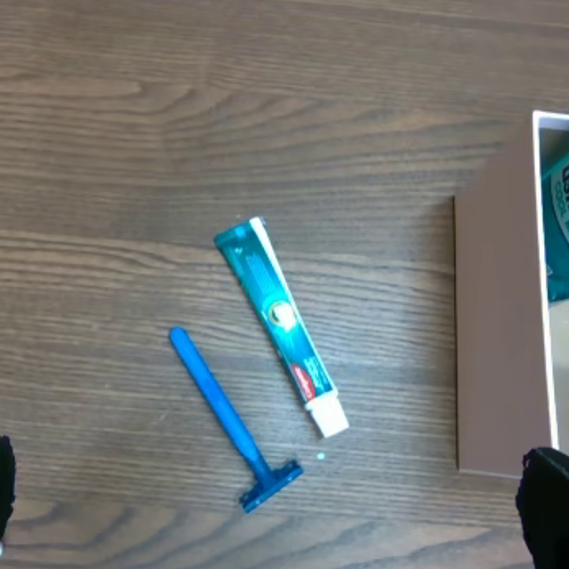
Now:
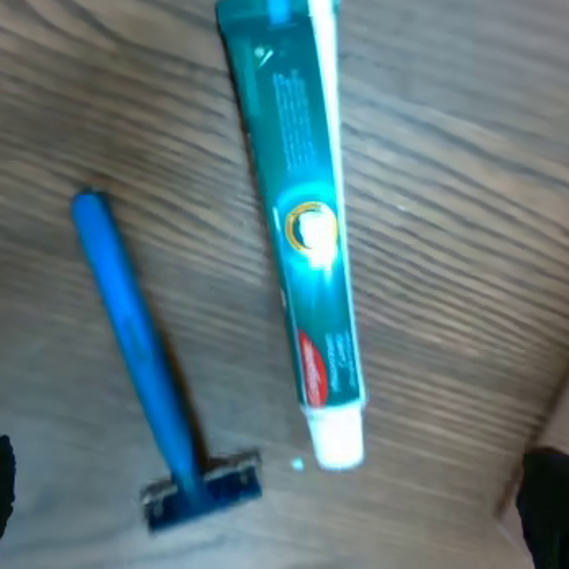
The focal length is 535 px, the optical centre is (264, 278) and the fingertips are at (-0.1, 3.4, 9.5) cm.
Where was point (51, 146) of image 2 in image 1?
[155, 315]
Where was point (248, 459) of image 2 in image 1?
[291, 456]
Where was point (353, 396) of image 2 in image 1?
[329, 388]
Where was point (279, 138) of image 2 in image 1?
[254, 280]
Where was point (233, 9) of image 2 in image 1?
[221, 238]
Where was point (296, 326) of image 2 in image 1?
[288, 362]
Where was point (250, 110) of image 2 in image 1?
[239, 273]
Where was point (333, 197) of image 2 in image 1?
[286, 297]
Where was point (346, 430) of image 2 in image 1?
[332, 409]
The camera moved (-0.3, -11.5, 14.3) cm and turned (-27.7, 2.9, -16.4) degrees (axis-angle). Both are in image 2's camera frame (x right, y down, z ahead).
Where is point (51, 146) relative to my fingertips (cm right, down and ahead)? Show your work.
In image 1: (155, 315)
Lens distortion: small
Without the rotation = (155, 315) rotated by (27.7, -2.9, 16.4) degrees = (147, 3)
Shift in y = 3 - 146 = -143 px
Pixels from centre = 3 - 278 = -275 px
Depth = (focal length * move down - pixels from centre * move ahead) / shift = (535 * (-11.5) - (-275) * 14.3) / (-143) = (-6152.5 - (-3932.5)) / (-143) = -2220 / (-143) = 15.5 cm
Right of the camera = (x - centre x) * depth / focal length = (51 - 264) * 15.5 / 535 = -6.2 cm
Down from the camera = (y - centre y) * depth / focal length = (146 - 278) * 15.5 / 535 = -3.8 cm
From the fingertips = (right, down, depth) - fingertips = (-6.2, -3.8, 15.5) - (-0.1, 3.4, 9.5) = (-6.1, -7.2, 6.0) cm
Is that point where the fingertips would close? no
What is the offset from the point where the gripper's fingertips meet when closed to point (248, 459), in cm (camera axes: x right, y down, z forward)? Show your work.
In image 1: (291, 456)
Lens distortion: small
Without the rotation = (291, 456) rotated by (27.7, -2.9, 16.4) degrees = (250, 190)
Shift in y = 190 - 459 = -269 px
Pixels from centre = 190 - 278 = -88 px
Depth = (focal length * move down - pixels from centre * move ahead) / shift = (535 * (-11.5) - (-88) * 14.3) / (-269) = (-6152.5 - (-1258.4)) / (-269) = -4894.1 / (-269) = 18.2 cm
Right of the camera = (x - centre x) * depth / focal length = (248 - 264) * 18.2 / 535 = -0.5 cm
Down from the camera = (y - centre y) * depth / focal length = (459 - 278) * 18.2 / 535 = 6.2 cm
From the fingertips = (right, down, depth) - fingertips = (-0.5, 6.2, 18.2) - (-0.1, 3.4, 9.5) = (-0.4, 2.8, 8.7) cm
Is that point where the fingertips would close? no
